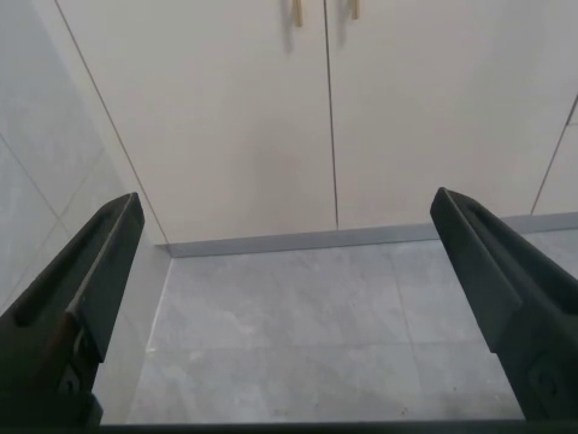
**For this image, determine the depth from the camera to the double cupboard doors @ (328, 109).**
0.718 meters

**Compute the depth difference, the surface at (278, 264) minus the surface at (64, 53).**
0.396 meters

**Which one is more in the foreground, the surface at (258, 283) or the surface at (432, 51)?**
The surface at (432, 51)

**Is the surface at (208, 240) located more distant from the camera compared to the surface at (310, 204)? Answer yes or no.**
Yes

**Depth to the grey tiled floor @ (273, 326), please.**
0.888 meters

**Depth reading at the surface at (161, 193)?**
0.841 meters

